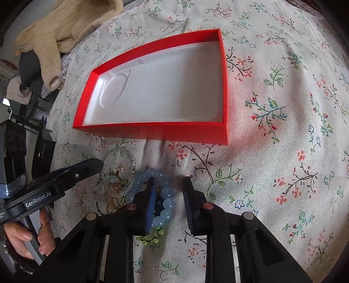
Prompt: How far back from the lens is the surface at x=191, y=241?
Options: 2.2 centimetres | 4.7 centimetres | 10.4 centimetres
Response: 10.4 centimetres

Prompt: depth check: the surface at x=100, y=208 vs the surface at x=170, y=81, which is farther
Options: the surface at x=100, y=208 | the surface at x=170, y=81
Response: the surface at x=100, y=208

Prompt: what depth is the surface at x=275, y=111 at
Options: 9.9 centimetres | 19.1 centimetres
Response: 9.9 centimetres

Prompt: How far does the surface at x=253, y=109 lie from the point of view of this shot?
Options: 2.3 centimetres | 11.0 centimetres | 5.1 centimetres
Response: 11.0 centimetres

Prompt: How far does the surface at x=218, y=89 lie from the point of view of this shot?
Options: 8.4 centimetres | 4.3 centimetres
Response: 8.4 centimetres

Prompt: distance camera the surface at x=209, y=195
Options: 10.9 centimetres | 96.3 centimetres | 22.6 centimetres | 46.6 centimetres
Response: 10.9 centimetres

